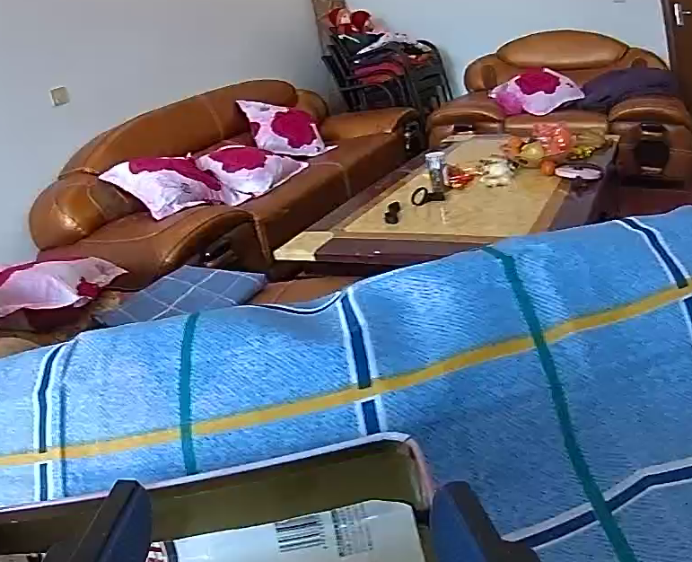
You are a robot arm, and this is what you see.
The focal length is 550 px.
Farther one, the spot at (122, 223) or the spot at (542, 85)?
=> the spot at (542, 85)
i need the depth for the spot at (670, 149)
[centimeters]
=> 245 cm
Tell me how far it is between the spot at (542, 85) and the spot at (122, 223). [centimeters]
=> 236 cm
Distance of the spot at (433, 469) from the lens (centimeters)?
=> 20 cm
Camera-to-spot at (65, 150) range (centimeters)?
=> 232 cm
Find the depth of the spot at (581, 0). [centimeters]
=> 324 cm
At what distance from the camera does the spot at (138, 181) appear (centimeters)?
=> 208 cm
